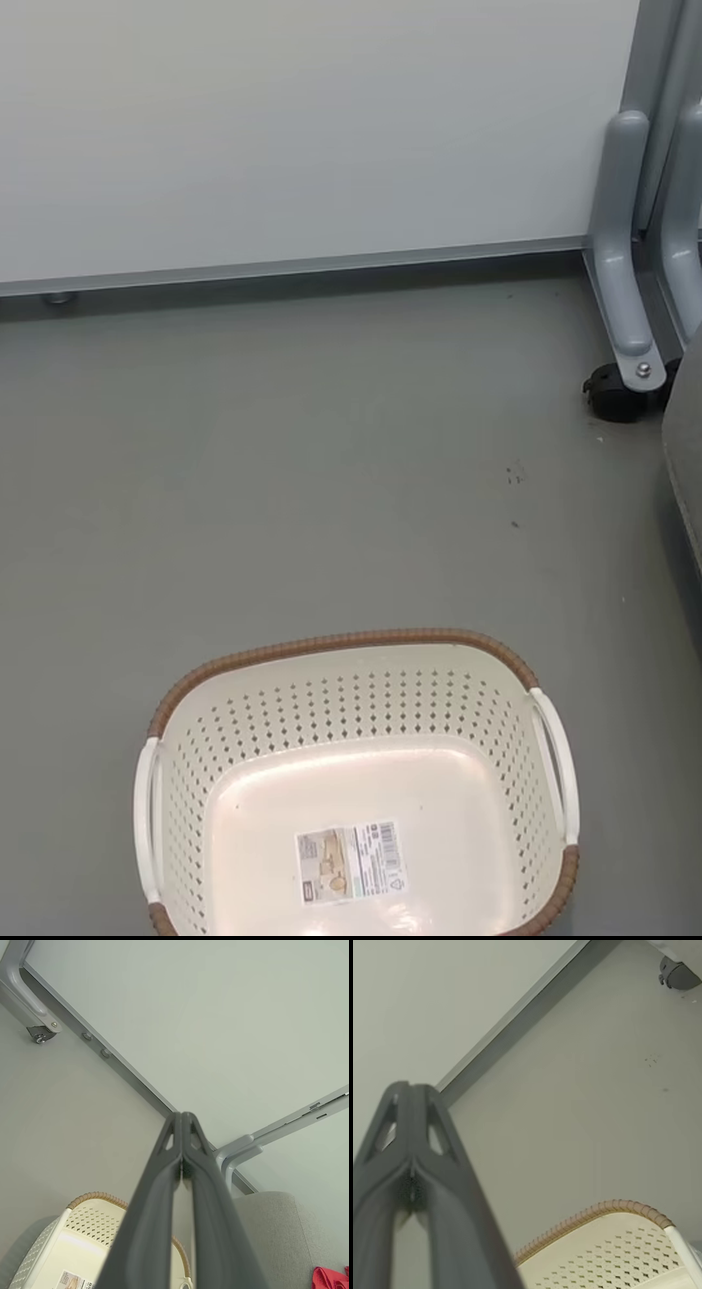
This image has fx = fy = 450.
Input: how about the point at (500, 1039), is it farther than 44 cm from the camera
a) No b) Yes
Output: b
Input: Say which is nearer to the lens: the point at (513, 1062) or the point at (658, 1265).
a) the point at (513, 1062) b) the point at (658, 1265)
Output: b
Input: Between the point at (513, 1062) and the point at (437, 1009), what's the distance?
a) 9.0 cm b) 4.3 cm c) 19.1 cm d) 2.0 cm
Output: c
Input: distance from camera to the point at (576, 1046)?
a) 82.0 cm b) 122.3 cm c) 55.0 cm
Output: a
